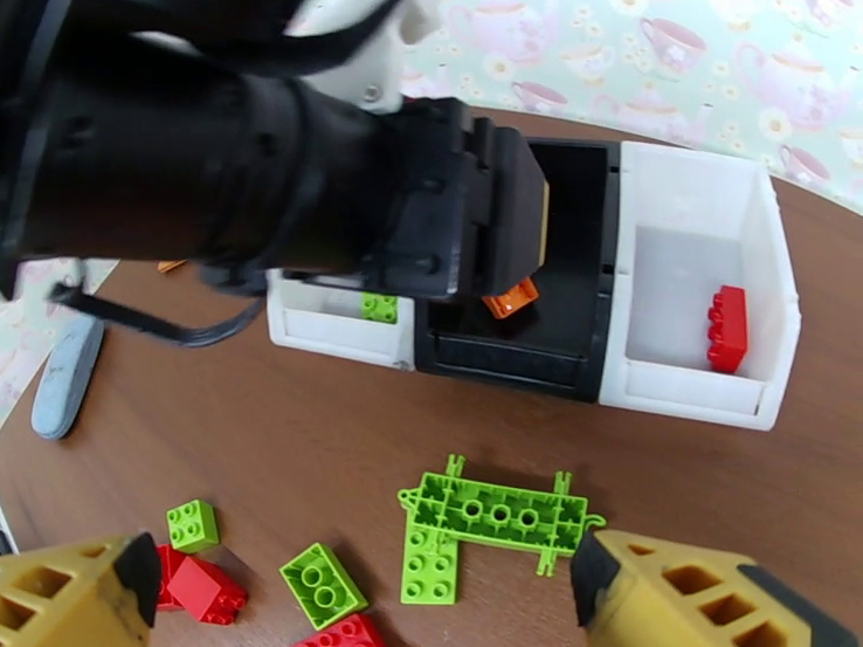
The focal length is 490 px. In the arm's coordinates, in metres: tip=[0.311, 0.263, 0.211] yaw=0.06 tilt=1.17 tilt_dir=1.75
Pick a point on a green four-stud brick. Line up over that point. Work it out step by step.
Green four-stud brick: pixel (323, 584)
Spot straight below the gripper: (484, 615)
Error right in the picture ≈ -0.093 m
Error up in the picture ≈ 0.025 m
Picture right, in the arm's axes = (cos(yaw), sin(yaw)) = (cos(0.06), sin(0.06)) = (0.998, 0.060)
Picture up, in the arm's axes = (-sin(yaw), cos(yaw)) = (-0.060, 0.998)
Move = error right × picture right + error up × picture up = -0.093 × (0.998, 0.060) + 0.025 × (-0.060, 0.998) = (-0.094, 0.019) m
New position = tip + move = (0.311, 0.263) + (-0.094, 0.019) = (0.217, 0.282) m
Distance to move = √((-0.094)² + 0.019²) = 0.096 m
Lined up already (within 0.02 m)? 0.096 ≥ 0.02, so no
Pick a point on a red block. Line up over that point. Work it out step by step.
Red block: pixel (205, 590)
Spot straight below the gripper: (484, 615)
Error right in the picture ≈ -0.172 m
Error up in the picture ≈ 0.015 m
Picture right, in the arm's axes = (cos(yaw), sin(yaw)) = (cos(0.06), sin(0.06)) = (0.998, 0.060)
Picture up, in the arm's axes = (-sin(yaw), cos(yaw)) = (-0.060, 0.998)
Move = error right × picture right + error up × picture up = -0.172 × (0.998, 0.060) + 0.015 × (-0.060, 0.998) = (-0.173, 0.005) m
New position = tip + move = (0.311, 0.263) + (-0.173, 0.005) = (0.138, 0.268) m
Distance to move = √((-0.173)² + 0.005²) = 0.173 m
Lined up already (within 0.02 m)? 0.173 ≥ 0.02, so no
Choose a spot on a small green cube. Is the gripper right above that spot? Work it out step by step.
Small green cube: pixel (194, 524)
Spot straight below the gripper: (484, 615)
Error right in the picture ≈ -0.192 m
Error up in the picture ≈ 0.065 m
Picture right, in the arm's axes = (cos(yaw), sin(yaw)) = (cos(0.06), sin(0.06)) = (0.998, 0.060)
Picture up, in the arm's axes = (-sin(yaw), cos(yaw)) = (-0.060, 0.998)
Move = error right × picture right + error up × picture up = -0.192 × (0.998, 0.060) + 0.065 × (-0.060, 0.998) = (-0.196, 0.053) m
New position = tip + move = (0.311, 0.263) + (-0.196, 0.053) = (0.115, 0.316) m
Distance to move = √((-0.196)² + 0.053²) = 0.203 m
Lined up (within 0.02 m)? 0.203 ≥ 0.02, so no
